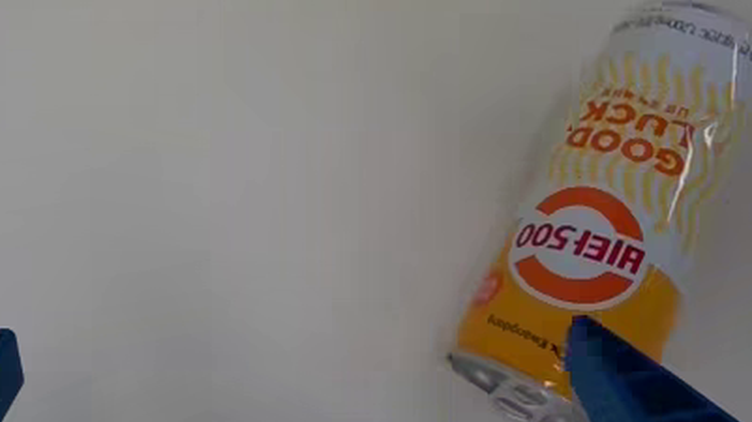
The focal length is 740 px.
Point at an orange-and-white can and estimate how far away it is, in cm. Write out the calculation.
Location: (614, 235)
Endpoints: (537, 174), (690, 249)
Size in pixels = sqrt((690 - 537)**2 + (249 - 174)**2) = 170 px
Physical size ~ 4.7 cm
Depth = focal length * physical size / size in pixels = 740 * 4.7 / 170 = 20.5 cm
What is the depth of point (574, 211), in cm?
20.8
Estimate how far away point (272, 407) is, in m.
0.253
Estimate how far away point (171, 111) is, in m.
0.331
